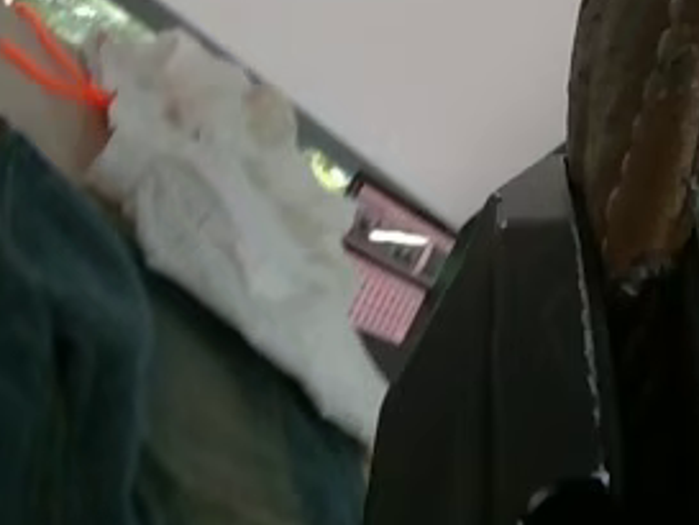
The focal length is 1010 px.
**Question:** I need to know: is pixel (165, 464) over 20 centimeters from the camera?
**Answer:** Yes.

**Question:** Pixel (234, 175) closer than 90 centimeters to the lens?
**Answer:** Yes.

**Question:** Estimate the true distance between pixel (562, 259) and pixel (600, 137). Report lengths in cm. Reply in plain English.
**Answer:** Measured in 3D, the distance from pixel (562, 259) to pixel (600, 137) is 1.0 centimeters.

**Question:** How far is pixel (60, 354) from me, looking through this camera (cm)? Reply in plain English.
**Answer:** From the viewpoint of this photo, pixel (60, 354) is 40.0 centimeters away.

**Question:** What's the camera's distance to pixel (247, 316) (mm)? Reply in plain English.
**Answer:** The range from the camera to pixel (247, 316) is 571 millimeters.

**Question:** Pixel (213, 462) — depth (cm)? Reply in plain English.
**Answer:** In camera coordinates, pixel (213, 462) has a depth of 46.8 centimeters.

